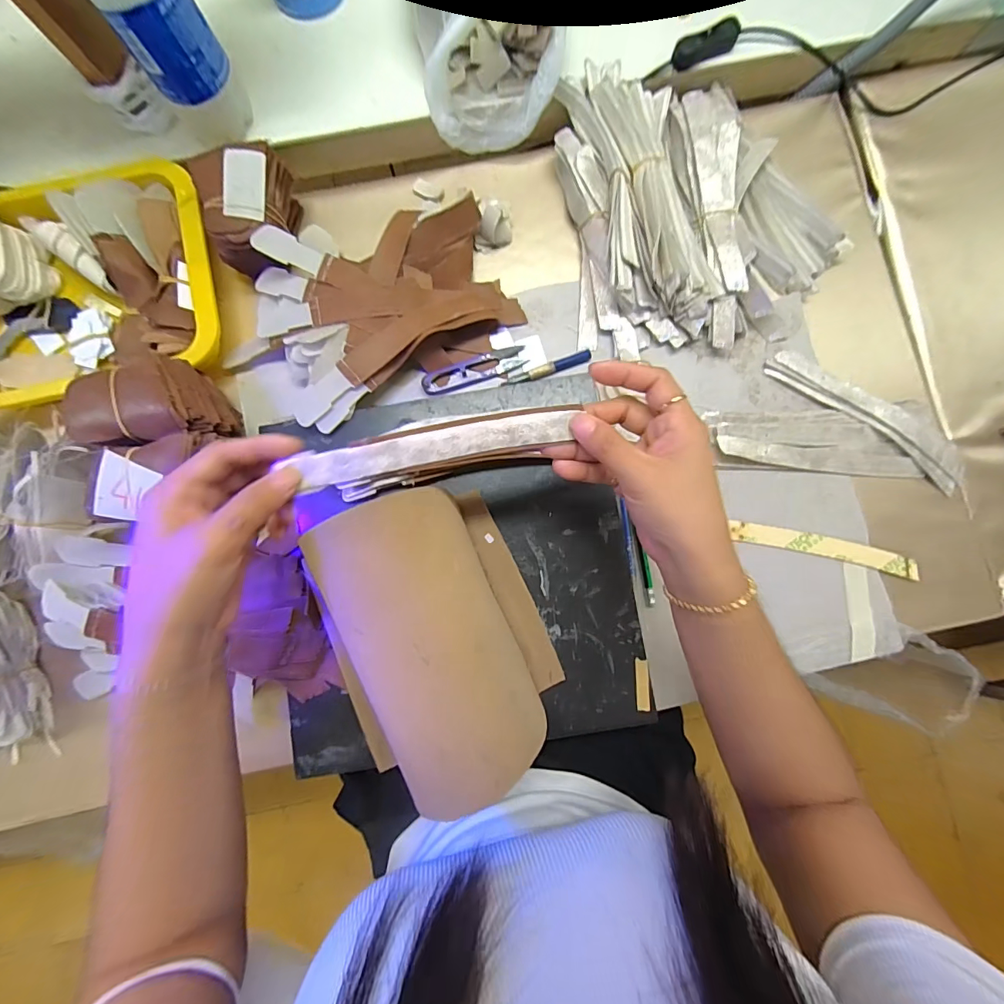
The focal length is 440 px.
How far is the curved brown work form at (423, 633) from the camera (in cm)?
26.0
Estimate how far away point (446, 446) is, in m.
0.268
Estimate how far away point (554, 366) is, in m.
0.399
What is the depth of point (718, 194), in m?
0.383
